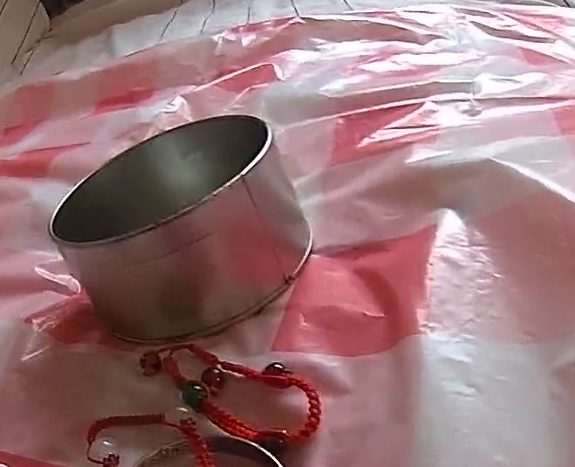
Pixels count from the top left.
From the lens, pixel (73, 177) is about 0.292m away.
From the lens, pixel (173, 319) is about 0.188m away.
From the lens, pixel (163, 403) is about 0.167m away.
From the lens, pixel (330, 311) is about 0.185m away.
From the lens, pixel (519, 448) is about 0.116m away.
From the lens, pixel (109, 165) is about 0.245m away.
